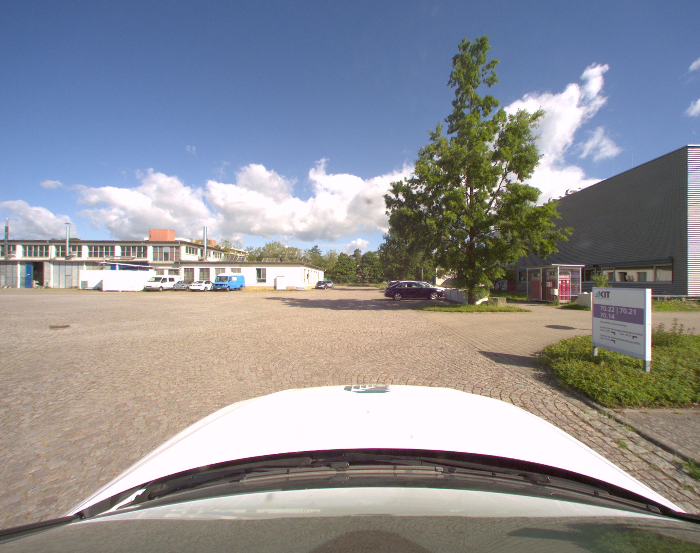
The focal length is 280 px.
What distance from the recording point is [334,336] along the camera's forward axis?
7.53 m

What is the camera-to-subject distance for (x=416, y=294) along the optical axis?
21.5m

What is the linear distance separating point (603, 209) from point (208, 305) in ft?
92.7

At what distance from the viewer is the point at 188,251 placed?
149ft

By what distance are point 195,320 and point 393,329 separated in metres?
7.53

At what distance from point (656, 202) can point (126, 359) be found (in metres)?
25.8

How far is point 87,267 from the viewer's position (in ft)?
147

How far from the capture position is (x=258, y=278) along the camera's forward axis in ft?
142

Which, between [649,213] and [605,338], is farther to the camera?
[649,213]

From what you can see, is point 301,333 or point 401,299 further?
point 401,299

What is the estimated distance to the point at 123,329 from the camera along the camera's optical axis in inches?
365

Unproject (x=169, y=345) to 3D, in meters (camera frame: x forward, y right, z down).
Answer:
(6.82, -4.29, 1.63)

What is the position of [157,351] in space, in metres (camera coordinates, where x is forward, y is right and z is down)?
(6.30, -4.21, 1.63)

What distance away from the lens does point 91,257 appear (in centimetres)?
4477

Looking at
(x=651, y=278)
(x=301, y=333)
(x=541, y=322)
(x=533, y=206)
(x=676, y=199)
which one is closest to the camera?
(x=301, y=333)

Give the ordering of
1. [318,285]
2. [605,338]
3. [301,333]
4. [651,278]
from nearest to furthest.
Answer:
[605,338], [301,333], [651,278], [318,285]

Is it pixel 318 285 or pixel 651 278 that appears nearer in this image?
pixel 651 278

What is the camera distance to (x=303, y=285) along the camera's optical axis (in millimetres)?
41198

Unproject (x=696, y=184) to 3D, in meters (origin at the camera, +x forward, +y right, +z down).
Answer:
(14.32, 18.96, -4.97)

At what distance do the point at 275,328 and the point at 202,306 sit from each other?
9868 mm

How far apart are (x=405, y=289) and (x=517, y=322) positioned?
1232cm

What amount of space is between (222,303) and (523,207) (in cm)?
1809

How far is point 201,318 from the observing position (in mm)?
11554
